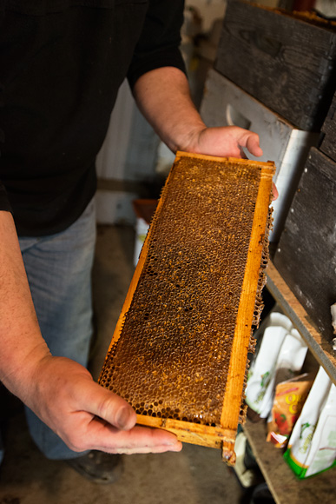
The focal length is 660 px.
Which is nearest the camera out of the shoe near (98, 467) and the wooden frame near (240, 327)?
wooden frame
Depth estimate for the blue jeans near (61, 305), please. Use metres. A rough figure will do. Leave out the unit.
1.45
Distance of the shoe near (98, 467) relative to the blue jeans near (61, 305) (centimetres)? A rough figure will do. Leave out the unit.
43
